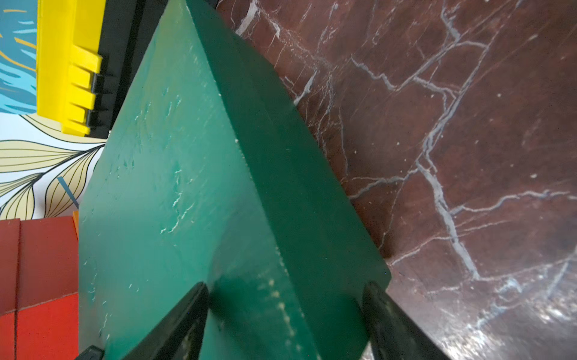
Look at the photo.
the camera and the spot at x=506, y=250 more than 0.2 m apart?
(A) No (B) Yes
A
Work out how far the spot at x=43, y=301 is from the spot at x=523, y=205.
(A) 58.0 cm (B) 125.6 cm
A
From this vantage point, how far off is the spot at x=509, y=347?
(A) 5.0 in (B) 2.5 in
A
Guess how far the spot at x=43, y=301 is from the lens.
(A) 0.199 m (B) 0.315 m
B
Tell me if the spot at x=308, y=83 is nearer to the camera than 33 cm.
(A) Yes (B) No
A
